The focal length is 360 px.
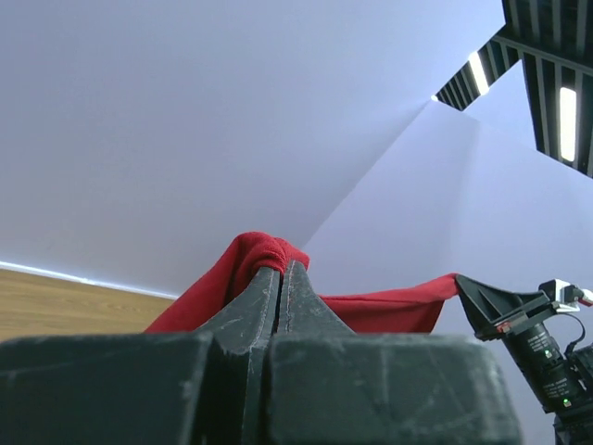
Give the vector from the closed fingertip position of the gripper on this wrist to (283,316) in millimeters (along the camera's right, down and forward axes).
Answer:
(2, 5, -61)

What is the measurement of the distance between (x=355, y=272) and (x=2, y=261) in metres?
0.850

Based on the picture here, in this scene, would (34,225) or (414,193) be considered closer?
(34,225)

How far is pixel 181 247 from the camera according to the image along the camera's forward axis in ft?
3.175

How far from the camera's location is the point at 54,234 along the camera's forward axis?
30.68 inches

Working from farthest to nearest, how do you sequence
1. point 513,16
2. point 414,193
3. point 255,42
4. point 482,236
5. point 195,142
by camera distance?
point 513,16 → point 414,193 → point 482,236 → point 195,142 → point 255,42

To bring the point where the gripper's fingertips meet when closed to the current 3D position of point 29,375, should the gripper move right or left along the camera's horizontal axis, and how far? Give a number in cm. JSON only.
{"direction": "left", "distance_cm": 1.8}

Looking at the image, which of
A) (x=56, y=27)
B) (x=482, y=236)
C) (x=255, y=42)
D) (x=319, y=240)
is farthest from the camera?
(x=319, y=240)

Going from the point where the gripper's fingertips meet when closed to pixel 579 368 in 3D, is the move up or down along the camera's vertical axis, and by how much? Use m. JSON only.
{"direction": "down", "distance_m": 0.163}

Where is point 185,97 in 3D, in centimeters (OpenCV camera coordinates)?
(-22.7, -26.0, 72.3)

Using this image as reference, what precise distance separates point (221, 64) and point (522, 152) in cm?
73.8

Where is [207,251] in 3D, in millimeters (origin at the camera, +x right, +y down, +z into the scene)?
(-260, 68, 1024)

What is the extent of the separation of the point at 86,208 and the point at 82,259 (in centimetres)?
15.0

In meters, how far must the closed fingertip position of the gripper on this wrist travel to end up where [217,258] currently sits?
0.944

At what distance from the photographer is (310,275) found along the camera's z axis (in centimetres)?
116.0

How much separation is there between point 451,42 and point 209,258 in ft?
2.856

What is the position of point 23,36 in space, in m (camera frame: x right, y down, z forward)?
(-0.423, -0.293, 0.552)

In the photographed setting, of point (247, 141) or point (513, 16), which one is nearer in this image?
point (247, 141)

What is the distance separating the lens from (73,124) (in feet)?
2.166

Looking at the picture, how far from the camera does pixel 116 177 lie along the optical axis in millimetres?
763

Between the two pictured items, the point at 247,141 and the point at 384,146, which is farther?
the point at 384,146

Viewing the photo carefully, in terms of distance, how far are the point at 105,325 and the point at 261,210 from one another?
0.473m

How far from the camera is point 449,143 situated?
39.02 inches

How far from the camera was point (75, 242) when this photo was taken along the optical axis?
0.816 meters

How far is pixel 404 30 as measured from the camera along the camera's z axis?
839 millimetres

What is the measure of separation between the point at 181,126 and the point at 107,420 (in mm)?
795

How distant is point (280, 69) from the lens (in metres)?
0.772
